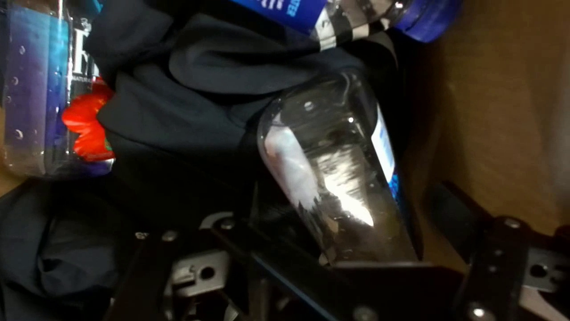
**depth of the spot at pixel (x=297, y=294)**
Approximately 0.079 m.

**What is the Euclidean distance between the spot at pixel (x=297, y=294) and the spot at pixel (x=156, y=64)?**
Close to 0.158 m.

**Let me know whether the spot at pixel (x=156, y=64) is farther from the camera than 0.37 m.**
No

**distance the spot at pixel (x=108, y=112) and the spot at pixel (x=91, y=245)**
0.090 m or so.

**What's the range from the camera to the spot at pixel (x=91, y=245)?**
0.214 m.

